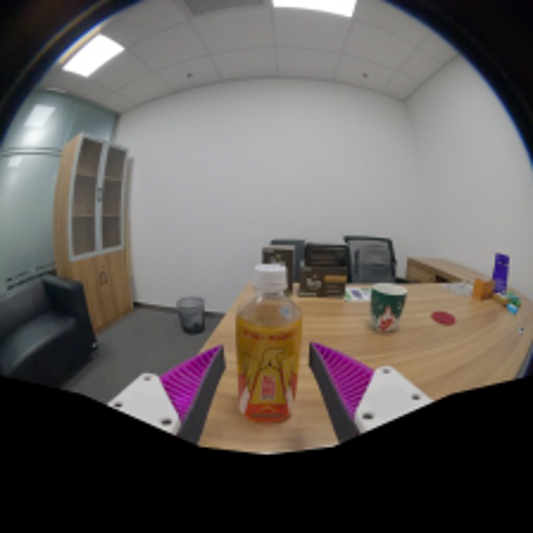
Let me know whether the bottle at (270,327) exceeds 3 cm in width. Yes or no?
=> yes
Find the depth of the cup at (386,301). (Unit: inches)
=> 14.8 in
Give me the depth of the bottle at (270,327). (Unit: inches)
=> 6.6 in
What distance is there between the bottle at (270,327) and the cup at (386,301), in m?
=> 0.322 m
